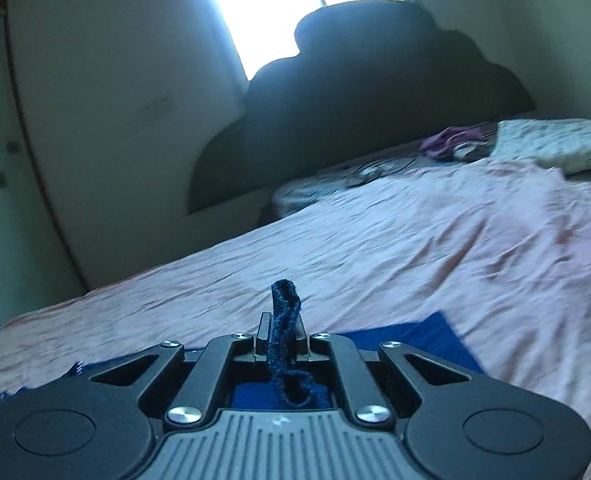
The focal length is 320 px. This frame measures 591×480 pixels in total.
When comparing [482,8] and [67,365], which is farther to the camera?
[482,8]

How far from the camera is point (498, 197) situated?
1.459ft

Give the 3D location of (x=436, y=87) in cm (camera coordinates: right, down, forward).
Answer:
(72.0, -77.2, 138.5)

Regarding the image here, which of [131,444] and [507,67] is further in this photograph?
[507,67]

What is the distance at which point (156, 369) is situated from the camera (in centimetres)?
7.0

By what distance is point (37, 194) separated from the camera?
4.155 ft

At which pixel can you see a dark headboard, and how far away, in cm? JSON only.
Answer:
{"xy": [348, 99], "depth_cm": 138.3}

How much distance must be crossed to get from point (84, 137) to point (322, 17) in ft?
4.25

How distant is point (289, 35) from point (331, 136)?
55.9 cm

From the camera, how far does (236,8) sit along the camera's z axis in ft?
4.20

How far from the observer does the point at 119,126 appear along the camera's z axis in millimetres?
1314

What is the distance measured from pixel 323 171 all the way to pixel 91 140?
1143 mm

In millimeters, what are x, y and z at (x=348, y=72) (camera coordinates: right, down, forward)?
(254, -777, 1344)

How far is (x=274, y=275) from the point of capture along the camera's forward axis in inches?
17.90

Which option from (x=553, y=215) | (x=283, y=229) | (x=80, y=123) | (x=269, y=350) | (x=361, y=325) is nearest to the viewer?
(x=269, y=350)

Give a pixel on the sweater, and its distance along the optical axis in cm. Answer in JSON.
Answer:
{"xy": [286, 301], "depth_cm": 11.6}

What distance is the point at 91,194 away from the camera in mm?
1373

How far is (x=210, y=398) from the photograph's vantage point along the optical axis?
0.06 meters

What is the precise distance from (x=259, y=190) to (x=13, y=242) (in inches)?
47.03
